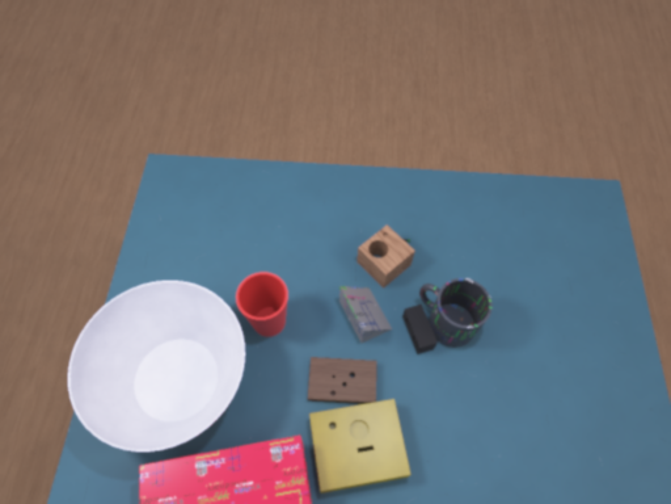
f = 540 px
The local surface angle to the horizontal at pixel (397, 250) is 0°.
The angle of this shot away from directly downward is 28°.
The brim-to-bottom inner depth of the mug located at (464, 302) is 3.3 in.
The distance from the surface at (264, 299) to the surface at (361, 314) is 5.9 in.
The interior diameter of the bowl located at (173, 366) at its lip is 8.7 in.
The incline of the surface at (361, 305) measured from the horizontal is 47°.
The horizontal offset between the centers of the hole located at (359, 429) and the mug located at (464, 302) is 8.6 in.
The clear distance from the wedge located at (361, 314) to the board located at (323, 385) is 1.1 in.
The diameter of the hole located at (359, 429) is 1.0 in.
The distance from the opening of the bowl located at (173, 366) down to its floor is 3.7 in.
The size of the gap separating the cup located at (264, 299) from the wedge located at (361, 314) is 3.2 in.
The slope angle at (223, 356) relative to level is 56°.
